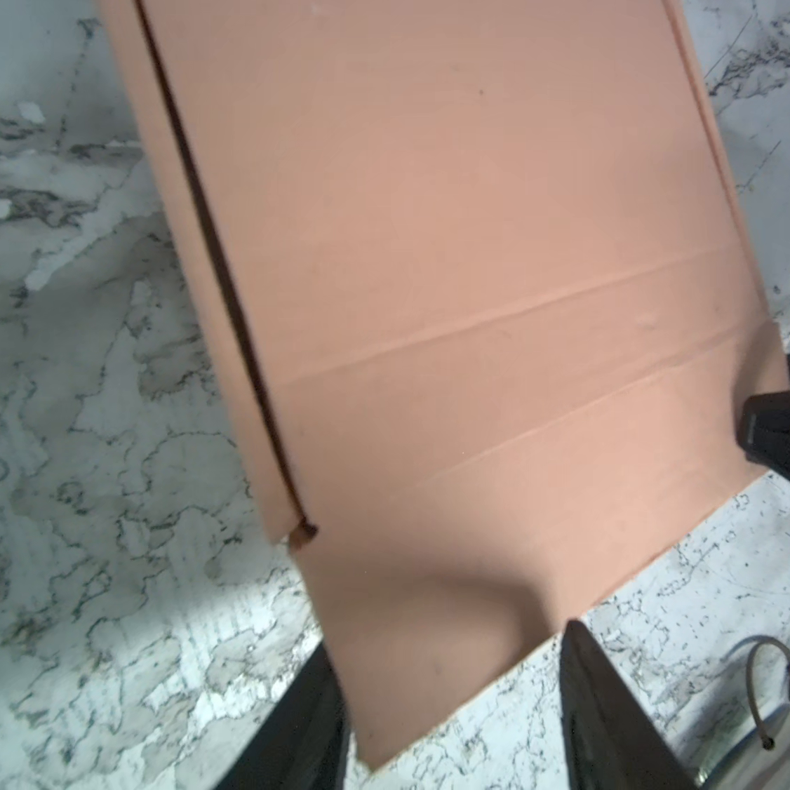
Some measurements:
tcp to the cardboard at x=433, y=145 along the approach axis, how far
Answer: 3.7 centimetres.
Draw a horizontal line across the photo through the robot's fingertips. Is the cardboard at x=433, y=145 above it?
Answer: Yes.
